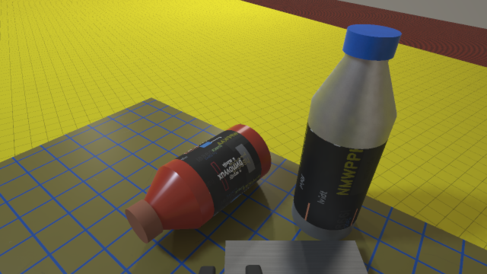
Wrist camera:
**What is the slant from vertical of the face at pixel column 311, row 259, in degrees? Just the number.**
90

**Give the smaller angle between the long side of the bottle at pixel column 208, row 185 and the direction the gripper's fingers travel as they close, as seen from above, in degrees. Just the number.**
46

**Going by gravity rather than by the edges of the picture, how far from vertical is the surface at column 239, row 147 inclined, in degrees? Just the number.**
64

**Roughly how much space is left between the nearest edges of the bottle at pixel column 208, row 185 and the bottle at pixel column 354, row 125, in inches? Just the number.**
1.2

